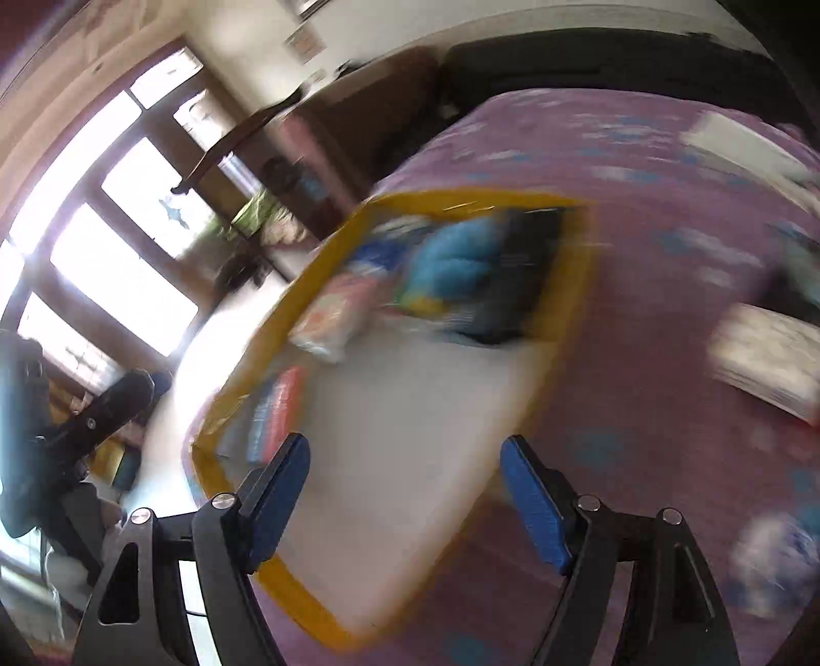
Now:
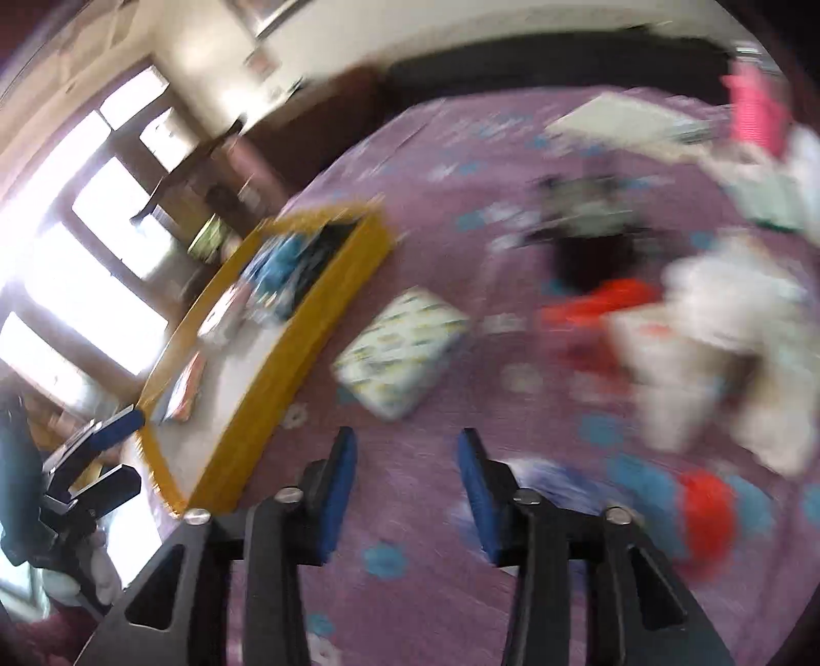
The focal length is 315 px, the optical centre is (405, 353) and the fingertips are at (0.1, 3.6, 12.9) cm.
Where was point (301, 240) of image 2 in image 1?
[492, 231]
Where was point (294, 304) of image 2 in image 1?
[511, 321]
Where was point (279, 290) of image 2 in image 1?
[473, 298]
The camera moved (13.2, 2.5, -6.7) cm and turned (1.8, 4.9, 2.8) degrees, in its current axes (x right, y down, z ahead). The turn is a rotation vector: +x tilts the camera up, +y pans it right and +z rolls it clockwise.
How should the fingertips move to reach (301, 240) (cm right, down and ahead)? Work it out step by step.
Match in image 1: (492, 231)
Lens distortion: too large to triangulate
Depth by eye ≈ 26.3 cm
Right of the camera ≈ -9.5 cm
Down from the camera ≈ -10.3 cm
From the fingertips = (right, down, depth) - fingertips = (-9.5, -10.3, 26.3) - (0.1, 3.6, 12.9) = (-9.6, -13.9, 13.4) cm
Between the fingers? no
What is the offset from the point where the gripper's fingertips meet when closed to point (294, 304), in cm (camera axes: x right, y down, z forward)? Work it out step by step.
Match in image 1: (511, 321)
Lens distortion: small
With the camera's turn undone = (511, 321) rotated by (-1.8, -4.9, -2.8) degrees = (480, 327)
Disparity in x = 480 - 294 = 186 px
Pixels from centre = 480 - 405 = 75 px
Depth = (focal length × move right - pixels from centre × move ahead) / disparity = (315 × 13.2 - 75 × (-6.7)) / 186 = (4158 - (-502.5)) / 186 = 4660.5 / 186 = 25.1 cm
Right of the camera ≈ -9.3 cm
Down from the camera ≈ -4.1 cm
From the fingertips = (right, down, depth) - fingertips = (-9.3, -4.1, 25.1) - (0.1, 3.6, 12.9) = (-9.4, -7.7, 12.2) cm
Between the fingers? no
